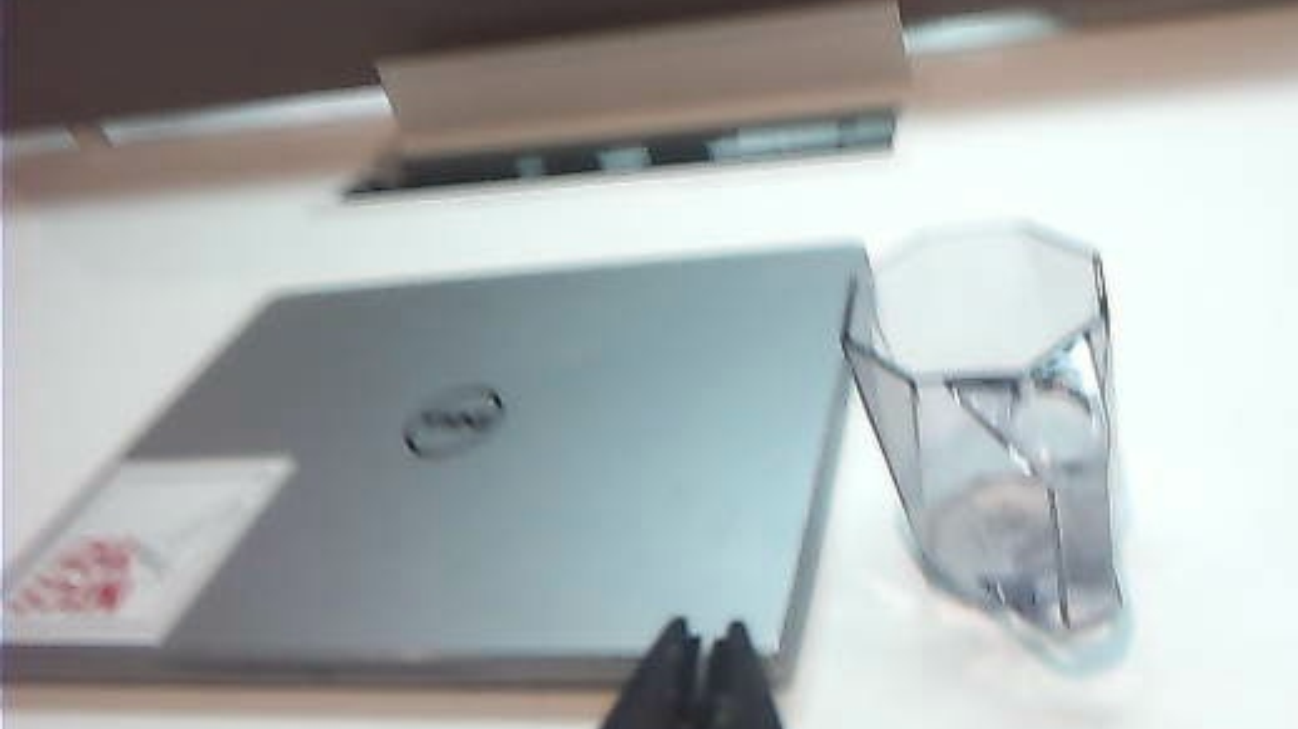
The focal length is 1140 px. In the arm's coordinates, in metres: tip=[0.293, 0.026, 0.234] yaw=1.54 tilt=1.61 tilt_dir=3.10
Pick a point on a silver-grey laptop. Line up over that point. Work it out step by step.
Silver-grey laptop: pixel (469, 479)
Going straight down, the gripper lands: below the picture
Gap right in the picture ≈ -0.170 m
Gap up in the picture ≈ 0.269 m
Picture right, in the arm's axes = (cos(yaw), sin(yaw)) = (cos(1.54), sin(1.54)) = (0.031, 1.000)
Picture up, in the arm's axes = (-sin(yaw), cos(yaw)) = (-1.000, 0.031)
Move = gap right × picture right + gap up × picture up = -0.170 × (0.031, 1.000) + 0.269 × (-1.000, 0.031) = (-0.274, -0.162) m
New position = tip + move = (0.293, 0.026) + (-0.274, -0.162) = (0.019, -0.136) m
Distance to move = √((-0.274)² + (-0.162)²) = 0.318 m
Lined up before the move (within 0.02 m)? 0.318 ≥ 0.02, so no
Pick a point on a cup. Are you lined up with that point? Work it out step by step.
Cup: pixel (978, 329)
Going straight down, the gripper lands: below the picture
Gap right in the picture ≈ 0.030 m
Gap up in the picture ≈ 0.251 m
Picture right, in the arm's axes = (cos(yaw), sin(yaw)) = (cos(1.54), sin(1.54)) = (0.031, 1.000)
Picture up, in the arm's axes = (-sin(yaw), cos(yaw)) = (-1.000, 0.031)
Move = gap right × picture right + gap up × picture up = 0.030 × (0.031, 1.000) + 0.251 × (-1.000, 0.031) = (-0.250, 0.038) m
New position = tip + move = (0.293, 0.026) + (-0.250, 0.038) = (0.043, 0.064) m
Distance to move = √((-0.250)² + 0.038²) = 0.253 m
Lined up (within 0.02 m)? 0.253 ≥ 0.02, so no
